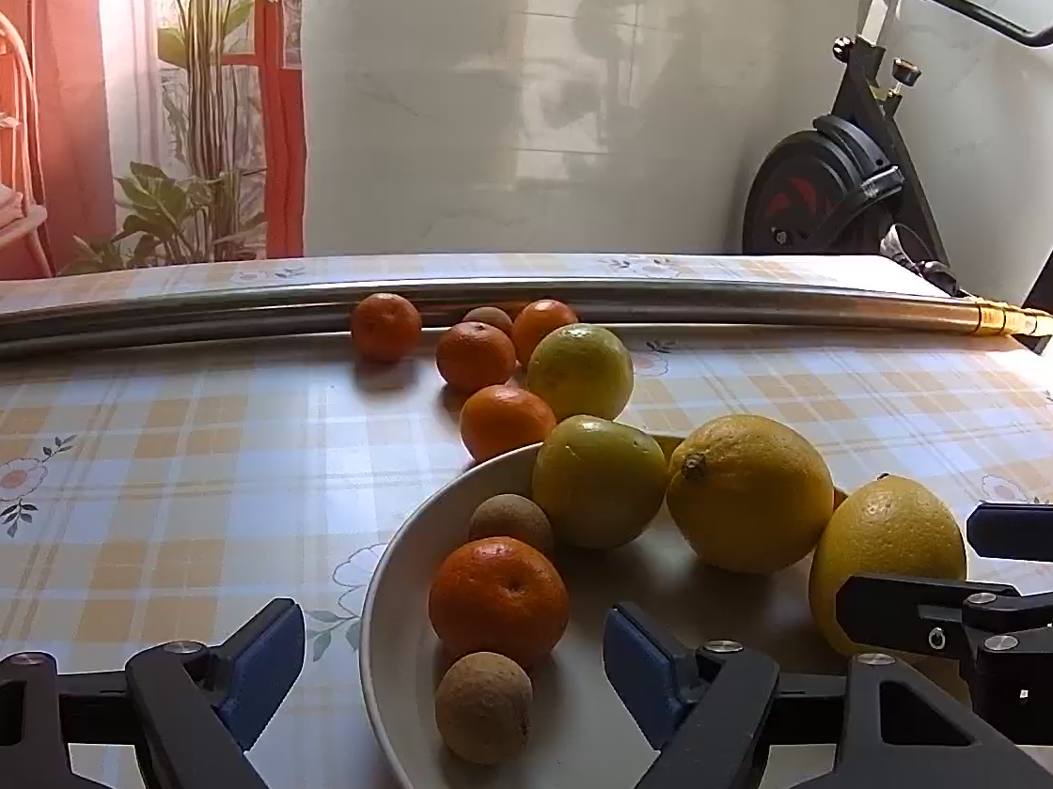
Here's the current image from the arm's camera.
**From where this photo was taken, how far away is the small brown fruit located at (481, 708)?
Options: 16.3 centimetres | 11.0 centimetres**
16.3 centimetres

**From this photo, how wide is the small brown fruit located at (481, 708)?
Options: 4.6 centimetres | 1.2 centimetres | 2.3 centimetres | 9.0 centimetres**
2.3 centimetres

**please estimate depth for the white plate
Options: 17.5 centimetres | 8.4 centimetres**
17.5 centimetres

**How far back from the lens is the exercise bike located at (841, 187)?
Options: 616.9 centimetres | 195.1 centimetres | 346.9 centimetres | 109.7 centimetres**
109.7 centimetres

